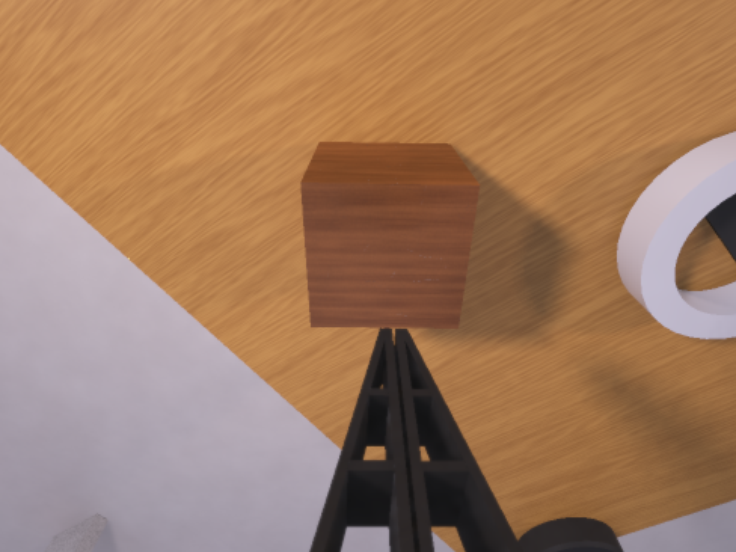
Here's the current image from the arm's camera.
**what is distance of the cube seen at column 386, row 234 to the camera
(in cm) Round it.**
The camera is 16cm from the cube seen at column 386, row 234.

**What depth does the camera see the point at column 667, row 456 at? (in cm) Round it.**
Somewhere near 32cm.

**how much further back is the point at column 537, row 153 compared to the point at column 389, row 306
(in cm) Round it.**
About 3cm.

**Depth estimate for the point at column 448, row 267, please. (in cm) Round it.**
Its depth is about 17cm.

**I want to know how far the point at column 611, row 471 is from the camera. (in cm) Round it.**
33cm from the camera.

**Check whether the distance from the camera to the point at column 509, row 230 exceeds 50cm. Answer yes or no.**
no

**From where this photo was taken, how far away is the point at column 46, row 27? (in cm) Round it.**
18cm, roughly.

